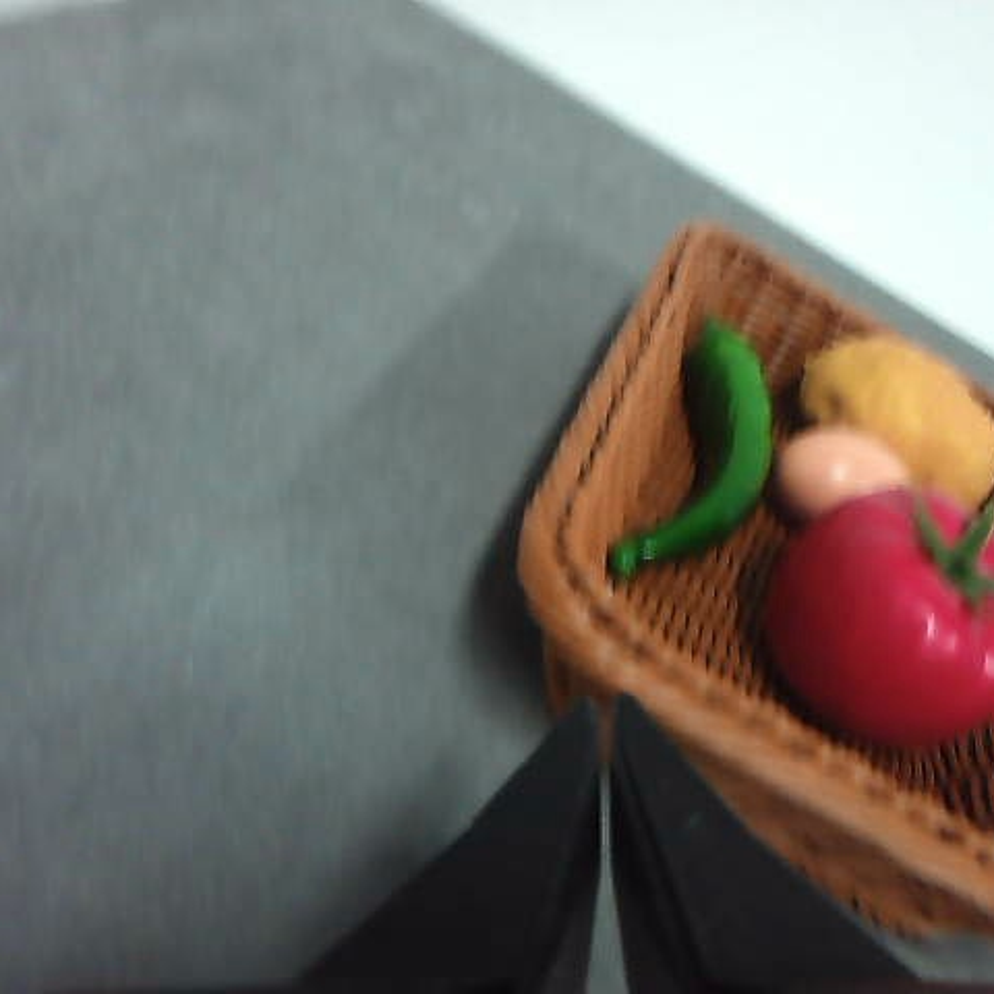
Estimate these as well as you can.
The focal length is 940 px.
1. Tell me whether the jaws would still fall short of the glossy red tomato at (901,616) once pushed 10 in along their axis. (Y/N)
N
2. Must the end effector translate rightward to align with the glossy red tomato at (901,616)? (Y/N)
Y
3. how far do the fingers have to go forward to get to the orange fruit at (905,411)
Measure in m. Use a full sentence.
Counting only the direction the gripper points, the orange fruit at (905,411) is ahead of the jaw tips by 0.272 m.
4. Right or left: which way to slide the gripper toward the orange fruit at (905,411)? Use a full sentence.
To grasp the orange fruit at (905,411), the jaws have to slide right.
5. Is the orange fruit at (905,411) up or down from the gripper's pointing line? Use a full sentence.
To aim directly at the orange fruit at (905,411), the end effector must shift, in its own frame, down.
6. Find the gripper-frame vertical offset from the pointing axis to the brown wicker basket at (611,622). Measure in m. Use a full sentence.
In the tool frame, the vertical correction needed to align with the brown wicker basket at (611,622) is 0.029 m down.
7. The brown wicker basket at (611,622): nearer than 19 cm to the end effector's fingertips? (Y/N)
Y
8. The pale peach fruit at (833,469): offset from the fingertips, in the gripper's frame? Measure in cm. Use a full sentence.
The TCP reaches the pale peach fruit at (833,469) after a tool-frame translation of 8.6 cm to the right, 4.4 cm down and 23.5 cm forward.
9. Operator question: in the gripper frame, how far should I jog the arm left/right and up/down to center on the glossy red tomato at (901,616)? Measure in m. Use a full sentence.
The in-plane displacement from the gripper axis to the glossy red tomato at (901,616) amounts to 0.082 m to the right and 0.053 m down.
